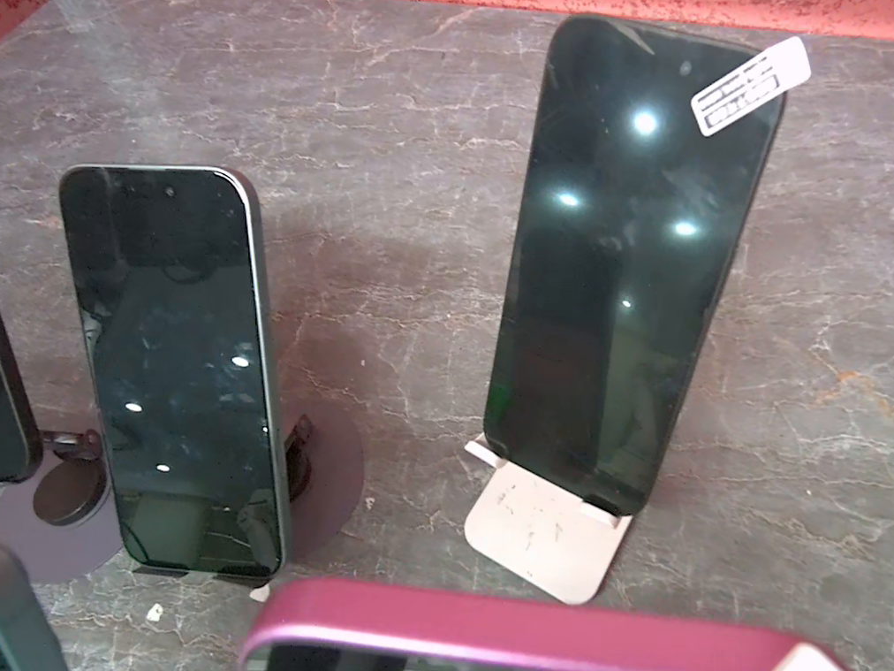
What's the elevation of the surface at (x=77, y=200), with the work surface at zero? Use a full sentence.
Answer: Relative to the work surface, the height of the surface at (x=77, y=200) is 13.5 cm.
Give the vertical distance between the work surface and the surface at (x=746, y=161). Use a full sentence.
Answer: The surface at (x=746, y=161) is 14.9 cm above the work surface.
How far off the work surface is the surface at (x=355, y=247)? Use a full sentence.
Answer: Measured up from the work surface, the surface at (x=355, y=247) is at 0.0 cm.
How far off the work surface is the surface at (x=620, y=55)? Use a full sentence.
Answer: Relative to the work surface, the height of the surface at (x=620, y=55) is 16.3 cm.
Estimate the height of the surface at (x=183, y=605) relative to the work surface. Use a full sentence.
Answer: Relative to the work surface, the height of the surface at (x=183, y=605) is 0.0 cm.
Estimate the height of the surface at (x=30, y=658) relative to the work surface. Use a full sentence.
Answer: Measured up from the work surface, the surface at (x=30, y=658) is at 15.4 cm.
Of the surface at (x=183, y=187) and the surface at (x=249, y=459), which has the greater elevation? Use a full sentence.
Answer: Of the surface at (x=183, y=187) and the surface at (x=249, y=459), the surface at (x=183, y=187) is higher.
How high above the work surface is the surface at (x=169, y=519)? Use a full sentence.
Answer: Relative to the work surface, the height of the surface at (x=169, y=519) is 5.0 cm.
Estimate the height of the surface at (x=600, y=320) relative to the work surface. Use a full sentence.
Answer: The surface at (x=600, y=320) is 10.3 cm above the work surface.
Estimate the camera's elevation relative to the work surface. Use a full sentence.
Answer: The lens's height over the work surface is 26.0 cm.
